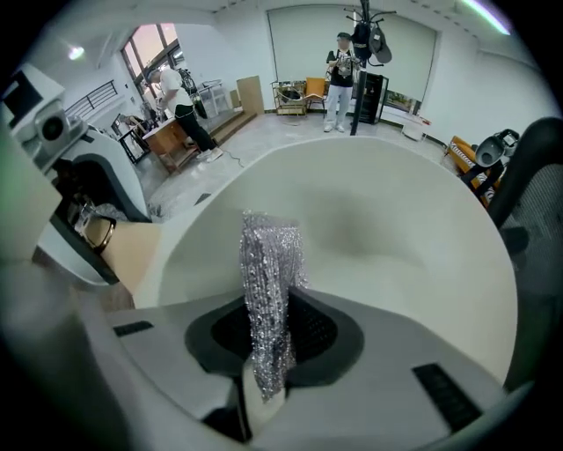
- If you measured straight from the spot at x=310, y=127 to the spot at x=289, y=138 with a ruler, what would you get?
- Roughly 0.608 metres
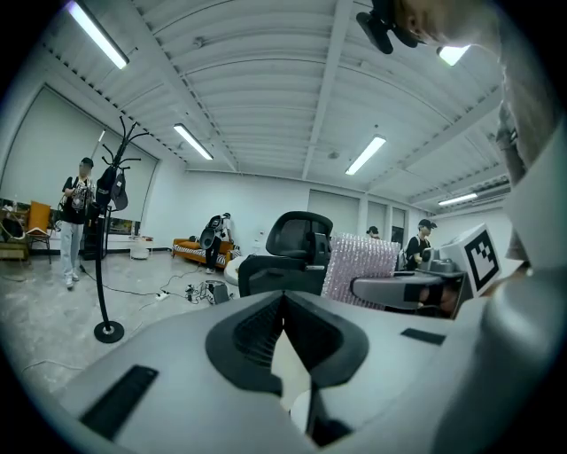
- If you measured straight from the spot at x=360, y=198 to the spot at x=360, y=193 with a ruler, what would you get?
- Roughly 0.142 metres
